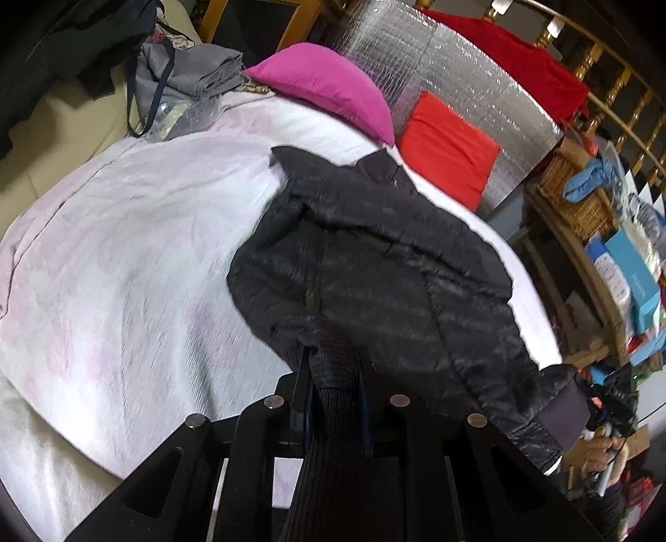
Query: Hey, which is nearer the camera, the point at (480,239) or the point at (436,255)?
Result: The point at (436,255)
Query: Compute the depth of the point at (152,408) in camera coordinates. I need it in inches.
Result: 6.0 inches
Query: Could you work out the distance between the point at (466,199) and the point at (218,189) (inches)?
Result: 32.9 inches
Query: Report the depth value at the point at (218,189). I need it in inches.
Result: 12.4 inches
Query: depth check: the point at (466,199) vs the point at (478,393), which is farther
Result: The point at (466,199)
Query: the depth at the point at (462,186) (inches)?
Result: 31.0 inches
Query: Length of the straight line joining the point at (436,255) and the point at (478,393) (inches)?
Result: 8.1 inches
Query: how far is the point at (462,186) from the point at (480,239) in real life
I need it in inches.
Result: 15.4 inches
